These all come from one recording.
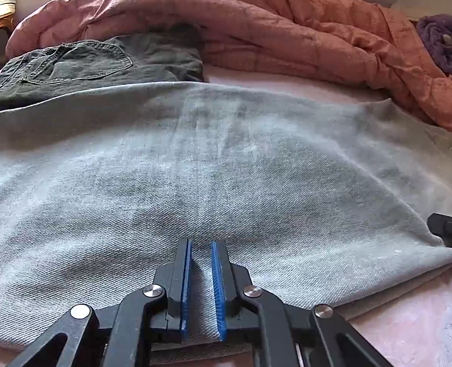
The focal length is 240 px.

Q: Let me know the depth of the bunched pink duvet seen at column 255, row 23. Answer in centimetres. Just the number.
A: 32.0
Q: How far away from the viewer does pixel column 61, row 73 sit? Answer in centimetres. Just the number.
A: 21.1
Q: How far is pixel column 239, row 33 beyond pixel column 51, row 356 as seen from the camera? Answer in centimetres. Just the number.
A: 29.4
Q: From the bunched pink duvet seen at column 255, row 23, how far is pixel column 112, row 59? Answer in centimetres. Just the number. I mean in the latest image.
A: 23.6
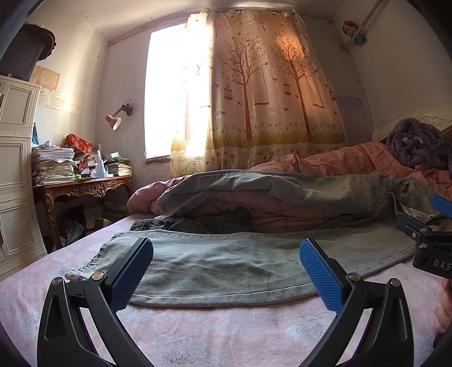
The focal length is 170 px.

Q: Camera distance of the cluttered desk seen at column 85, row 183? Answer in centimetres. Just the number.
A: 82.2
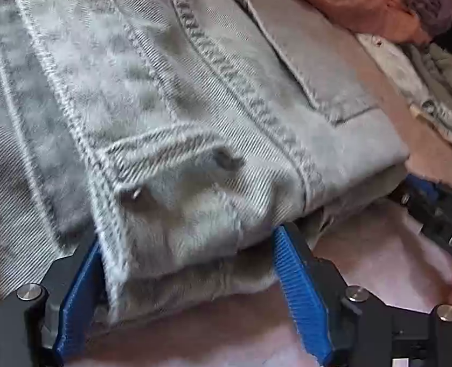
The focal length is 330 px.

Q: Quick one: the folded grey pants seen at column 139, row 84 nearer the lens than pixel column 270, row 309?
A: Yes.
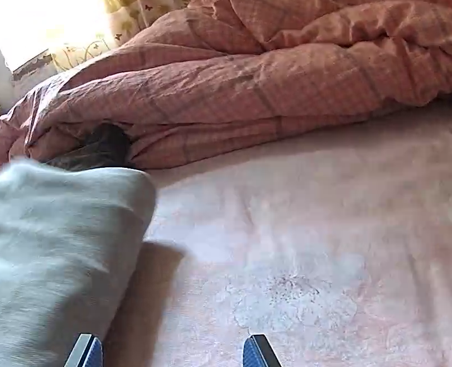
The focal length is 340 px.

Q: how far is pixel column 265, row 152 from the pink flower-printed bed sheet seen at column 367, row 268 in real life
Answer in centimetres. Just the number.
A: 21.1
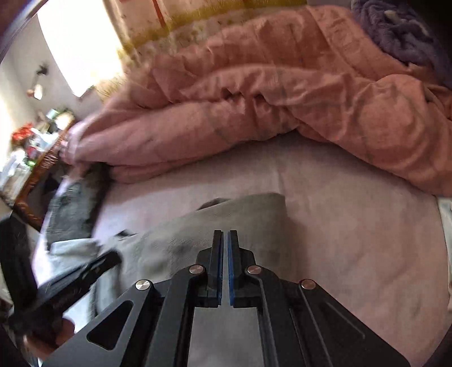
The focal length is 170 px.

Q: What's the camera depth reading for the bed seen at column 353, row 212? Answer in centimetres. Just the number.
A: 17.6
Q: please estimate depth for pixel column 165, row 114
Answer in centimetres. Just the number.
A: 31.3
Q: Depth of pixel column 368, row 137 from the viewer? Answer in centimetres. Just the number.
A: 16.7
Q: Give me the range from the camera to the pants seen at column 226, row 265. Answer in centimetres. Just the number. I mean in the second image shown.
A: 25.9
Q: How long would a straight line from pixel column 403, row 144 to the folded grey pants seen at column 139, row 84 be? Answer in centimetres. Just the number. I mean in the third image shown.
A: 16.6
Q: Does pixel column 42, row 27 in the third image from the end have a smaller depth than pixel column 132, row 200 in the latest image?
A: Yes.
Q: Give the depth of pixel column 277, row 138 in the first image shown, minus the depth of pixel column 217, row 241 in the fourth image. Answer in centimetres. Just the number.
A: -7.2
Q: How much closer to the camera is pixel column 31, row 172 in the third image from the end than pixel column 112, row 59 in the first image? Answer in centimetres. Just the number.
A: 16.5
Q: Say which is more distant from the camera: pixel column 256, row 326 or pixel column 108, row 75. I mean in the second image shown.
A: pixel column 108, row 75
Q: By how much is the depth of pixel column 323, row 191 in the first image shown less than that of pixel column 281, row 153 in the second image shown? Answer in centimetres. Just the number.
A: 109.1
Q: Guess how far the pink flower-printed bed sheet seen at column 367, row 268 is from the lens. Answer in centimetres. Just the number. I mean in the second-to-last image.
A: 18.3
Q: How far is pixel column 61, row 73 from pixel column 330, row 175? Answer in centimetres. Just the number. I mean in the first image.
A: 30.9
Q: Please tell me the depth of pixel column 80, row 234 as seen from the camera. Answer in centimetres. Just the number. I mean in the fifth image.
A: 28.8
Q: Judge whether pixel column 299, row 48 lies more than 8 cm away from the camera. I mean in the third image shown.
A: Yes.
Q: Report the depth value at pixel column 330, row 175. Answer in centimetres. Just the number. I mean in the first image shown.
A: 16.6
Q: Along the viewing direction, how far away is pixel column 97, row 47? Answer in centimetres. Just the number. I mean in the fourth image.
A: 118.2
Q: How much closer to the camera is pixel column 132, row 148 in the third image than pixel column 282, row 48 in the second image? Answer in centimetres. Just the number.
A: 102.2
